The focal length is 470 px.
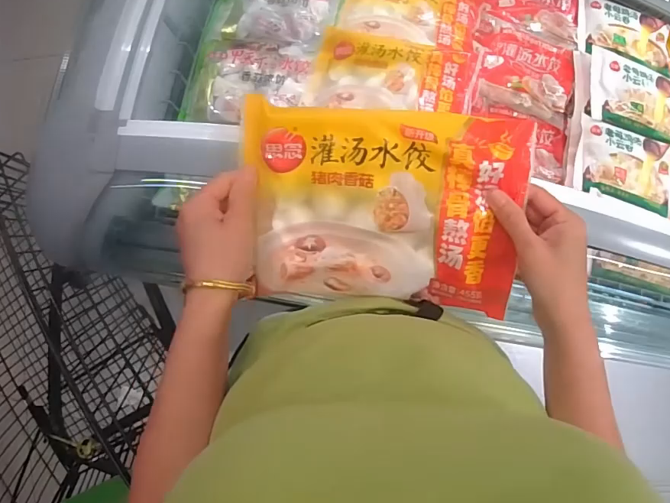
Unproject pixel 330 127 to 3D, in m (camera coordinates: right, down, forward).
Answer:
(-0.005, -0.099, 0.366)

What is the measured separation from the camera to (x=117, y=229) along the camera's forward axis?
58.3 centimetres

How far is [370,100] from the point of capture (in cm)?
65.7

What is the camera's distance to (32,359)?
0.883m

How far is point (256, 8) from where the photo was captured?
740mm

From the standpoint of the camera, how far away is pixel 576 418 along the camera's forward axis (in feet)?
1.042

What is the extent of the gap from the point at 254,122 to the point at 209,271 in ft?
0.415

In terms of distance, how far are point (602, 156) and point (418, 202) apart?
0.575m

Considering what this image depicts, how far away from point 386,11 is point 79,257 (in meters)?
0.607

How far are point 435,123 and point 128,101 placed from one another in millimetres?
314

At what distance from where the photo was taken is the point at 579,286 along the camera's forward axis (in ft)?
1.068

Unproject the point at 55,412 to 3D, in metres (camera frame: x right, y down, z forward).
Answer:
(-0.676, 0.349, 0.920)

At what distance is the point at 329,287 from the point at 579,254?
0.708ft

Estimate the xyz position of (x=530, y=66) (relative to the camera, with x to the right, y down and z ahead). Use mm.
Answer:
(365, -373, 804)

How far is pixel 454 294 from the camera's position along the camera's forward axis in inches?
15.57

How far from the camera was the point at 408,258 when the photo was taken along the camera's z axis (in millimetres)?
392

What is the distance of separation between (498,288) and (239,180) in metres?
0.240

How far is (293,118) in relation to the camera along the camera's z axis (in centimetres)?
36.7
